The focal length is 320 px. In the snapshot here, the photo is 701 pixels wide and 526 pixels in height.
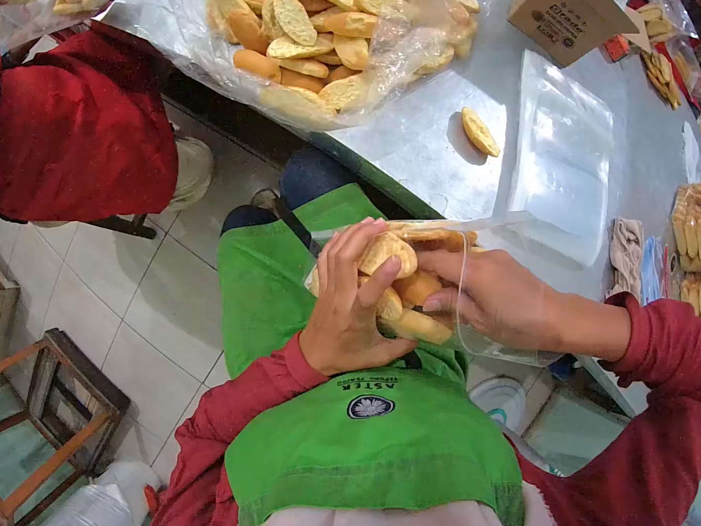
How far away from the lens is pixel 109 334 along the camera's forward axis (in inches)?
37.74

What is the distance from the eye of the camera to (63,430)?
0.962m

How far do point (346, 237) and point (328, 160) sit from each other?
0.198 meters

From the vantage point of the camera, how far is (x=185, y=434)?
28.9 centimetres

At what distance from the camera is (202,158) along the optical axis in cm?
56.9

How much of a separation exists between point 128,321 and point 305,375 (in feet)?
3.490

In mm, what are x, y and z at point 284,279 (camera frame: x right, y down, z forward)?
(-103, 26, 483)

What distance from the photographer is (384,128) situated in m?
0.370

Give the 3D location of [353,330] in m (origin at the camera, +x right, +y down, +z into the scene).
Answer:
(0.003, 0.057, 0.262)

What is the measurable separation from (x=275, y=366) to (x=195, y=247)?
847 millimetres

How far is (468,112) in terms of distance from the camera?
1.219 feet

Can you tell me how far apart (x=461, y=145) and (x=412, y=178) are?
89 mm

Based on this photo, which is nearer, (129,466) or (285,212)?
(285,212)

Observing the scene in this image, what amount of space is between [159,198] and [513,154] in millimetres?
649

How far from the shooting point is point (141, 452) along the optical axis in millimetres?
994

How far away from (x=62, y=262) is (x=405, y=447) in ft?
4.767

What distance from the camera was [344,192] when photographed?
1.411 feet

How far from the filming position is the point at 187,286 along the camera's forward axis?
1.006 meters

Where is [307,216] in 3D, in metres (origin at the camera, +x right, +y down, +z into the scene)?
(-0.060, -0.064, 0.432)
